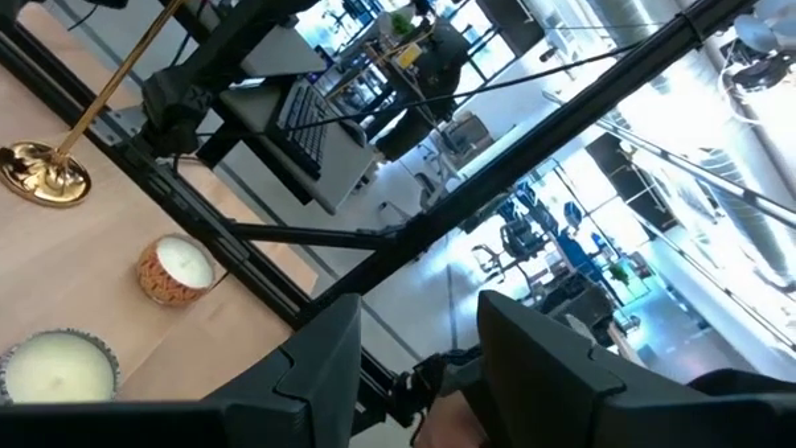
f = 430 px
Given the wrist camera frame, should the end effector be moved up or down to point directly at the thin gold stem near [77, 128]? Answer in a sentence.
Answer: Pointing the TCP at the thin gold stem near [77, 128] means moving it in the image up.
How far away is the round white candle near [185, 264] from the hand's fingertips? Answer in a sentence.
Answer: The round white candle near [185, 264] is located 31.6 cm from the end effector's fingertips.
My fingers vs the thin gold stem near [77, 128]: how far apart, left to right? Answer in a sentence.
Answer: The left-right offset of the thin gold stem near [77, 128] with respect to the end effector is 25.5 cm to the left.
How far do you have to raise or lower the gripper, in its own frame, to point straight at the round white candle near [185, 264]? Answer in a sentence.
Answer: The TCP, moving up or down in the gripper's own frame to center on the round white candle near [185, 264], needs to go 9.9 cm down.
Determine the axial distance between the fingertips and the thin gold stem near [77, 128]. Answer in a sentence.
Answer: The forward offset of the thin gold stem near [77, 128] from the gripper's fingertips along the gripper's axis is 25.6 cm.
